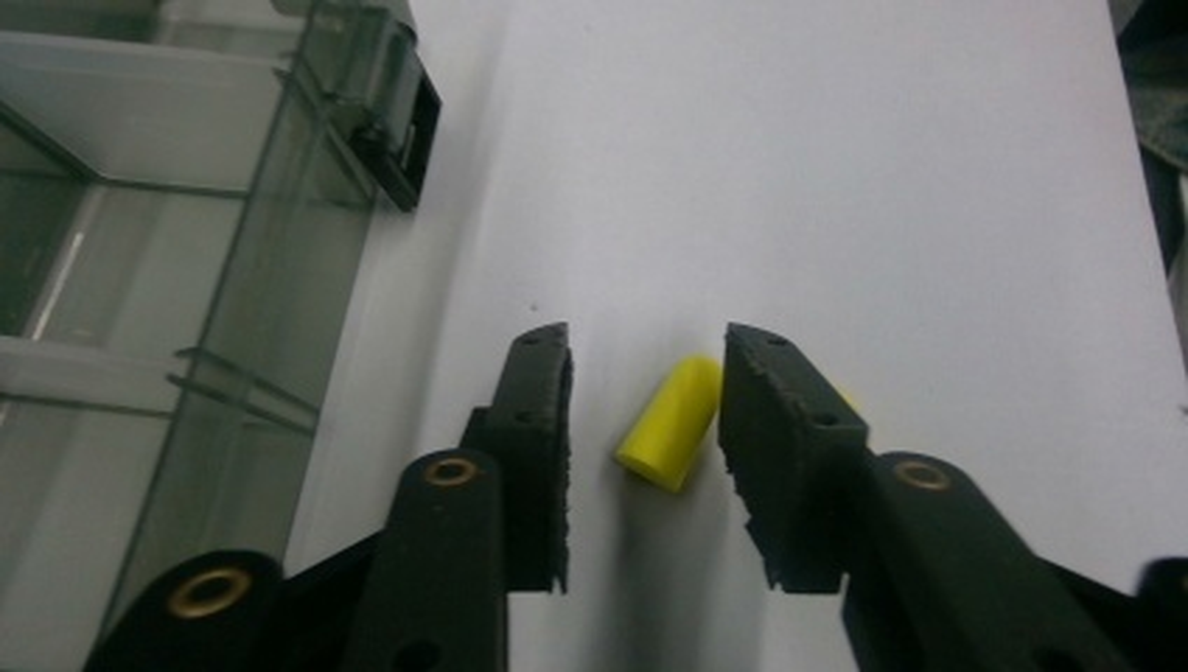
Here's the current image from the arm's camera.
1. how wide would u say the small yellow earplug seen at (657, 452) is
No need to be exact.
1 centimeter.
